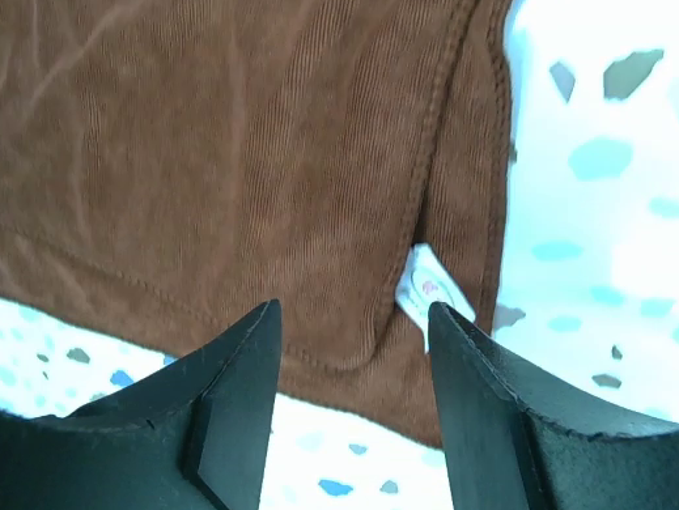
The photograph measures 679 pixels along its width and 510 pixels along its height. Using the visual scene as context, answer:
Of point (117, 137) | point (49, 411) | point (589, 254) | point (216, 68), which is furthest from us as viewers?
point (49, 411)

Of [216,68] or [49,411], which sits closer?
[216,68]

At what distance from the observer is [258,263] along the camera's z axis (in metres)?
0.226

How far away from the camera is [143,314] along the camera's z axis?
267 mm

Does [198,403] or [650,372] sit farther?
[650,372]

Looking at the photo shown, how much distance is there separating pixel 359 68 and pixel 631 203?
10.4cm

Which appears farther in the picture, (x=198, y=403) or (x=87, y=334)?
(x=87, y=334)

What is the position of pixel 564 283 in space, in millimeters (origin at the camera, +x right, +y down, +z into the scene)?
(82, 10, 185)

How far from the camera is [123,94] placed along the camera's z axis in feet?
0.741

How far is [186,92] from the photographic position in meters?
0.214

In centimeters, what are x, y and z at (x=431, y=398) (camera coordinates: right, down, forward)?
(3.9, 6.1, 21.9)

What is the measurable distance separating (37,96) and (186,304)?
0.396ft

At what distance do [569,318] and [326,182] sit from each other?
0.345 ft

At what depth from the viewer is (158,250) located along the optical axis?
24.7 centimetres

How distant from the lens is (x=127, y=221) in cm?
24.9

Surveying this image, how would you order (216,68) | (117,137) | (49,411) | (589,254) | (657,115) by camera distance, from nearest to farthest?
1. (657,115)
2. (589,254)
3. (216,68)
4. (117,137)
5. (49,411)

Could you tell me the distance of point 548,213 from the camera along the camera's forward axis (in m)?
0.179

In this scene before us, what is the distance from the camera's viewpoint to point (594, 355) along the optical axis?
18.9cm

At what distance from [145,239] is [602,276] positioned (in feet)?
0.652

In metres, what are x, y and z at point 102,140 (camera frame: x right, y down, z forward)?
(-0.109, -0.053, 0.239)

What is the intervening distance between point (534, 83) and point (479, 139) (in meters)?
0.025

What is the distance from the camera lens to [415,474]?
23.8 cm

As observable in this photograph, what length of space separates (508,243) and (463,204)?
2.3 centimetres
